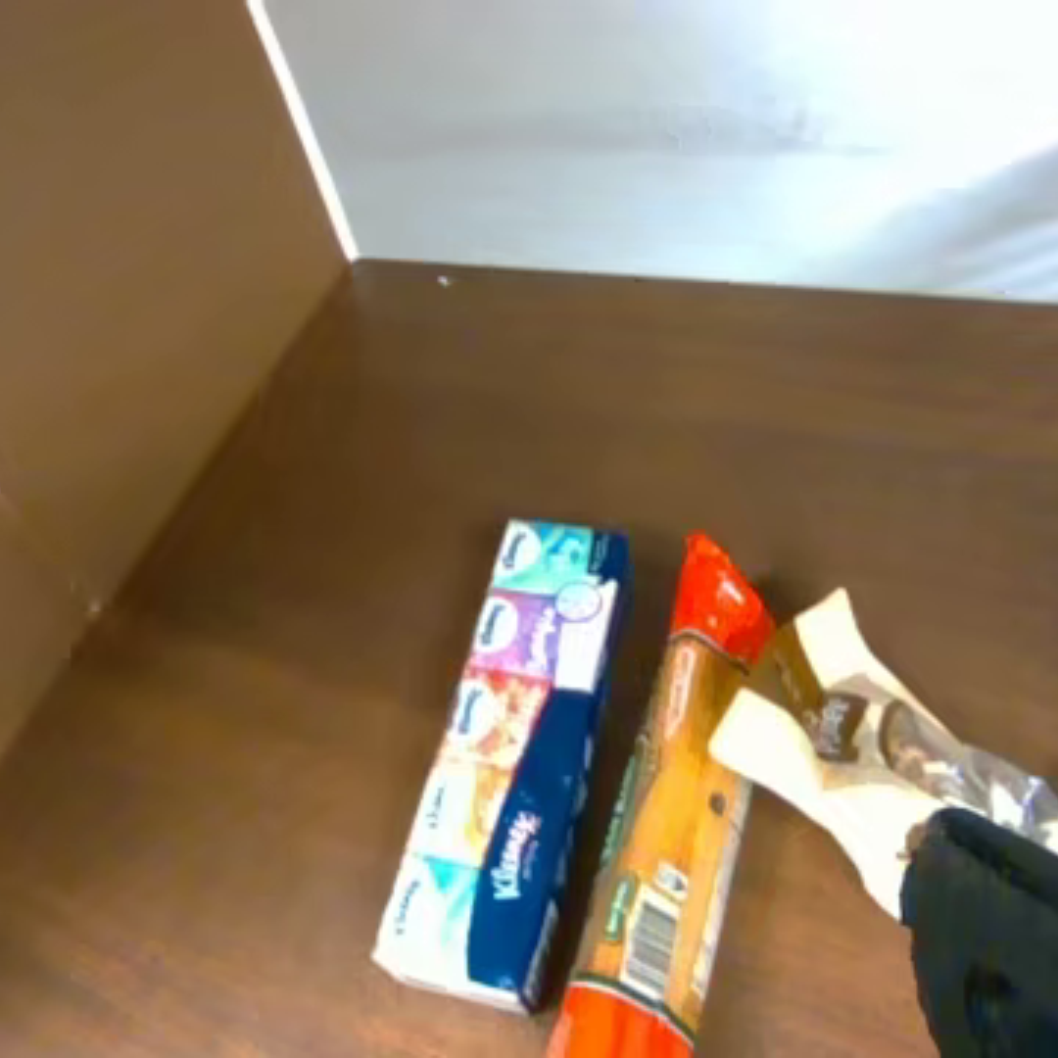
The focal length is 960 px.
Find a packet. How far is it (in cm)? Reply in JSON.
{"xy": [665, 877], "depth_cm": 43.9}
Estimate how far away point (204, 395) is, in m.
0.772
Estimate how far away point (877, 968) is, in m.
0.088
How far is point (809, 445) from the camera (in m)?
0.643
